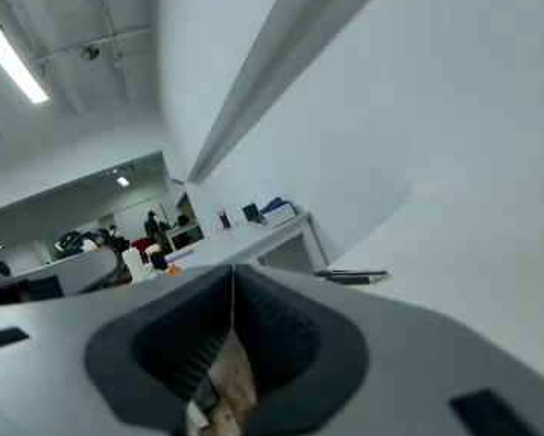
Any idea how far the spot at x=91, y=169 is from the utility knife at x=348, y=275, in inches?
147.6 in

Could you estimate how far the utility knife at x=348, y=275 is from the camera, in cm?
45.7 cm

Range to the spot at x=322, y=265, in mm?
1277 mm

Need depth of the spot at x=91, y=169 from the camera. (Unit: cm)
277.0 cm

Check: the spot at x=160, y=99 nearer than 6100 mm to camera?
yes

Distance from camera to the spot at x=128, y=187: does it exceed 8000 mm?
no

